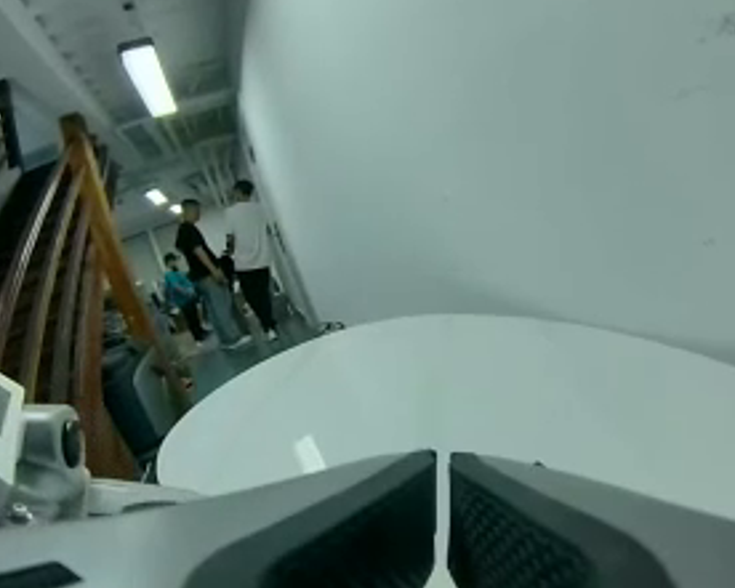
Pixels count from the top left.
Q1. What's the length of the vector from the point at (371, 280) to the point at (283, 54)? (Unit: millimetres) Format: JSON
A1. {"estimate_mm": 943}

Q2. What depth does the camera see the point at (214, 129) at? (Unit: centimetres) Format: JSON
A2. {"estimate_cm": 383.7}

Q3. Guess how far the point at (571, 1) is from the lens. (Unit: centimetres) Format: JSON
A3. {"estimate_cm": 32.6}

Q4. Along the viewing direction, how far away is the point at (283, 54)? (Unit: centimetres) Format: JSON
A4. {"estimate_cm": 142.3}

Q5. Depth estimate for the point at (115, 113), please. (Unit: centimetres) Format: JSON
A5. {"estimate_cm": 318.2}

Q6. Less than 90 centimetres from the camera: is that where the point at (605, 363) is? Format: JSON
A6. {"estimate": true}

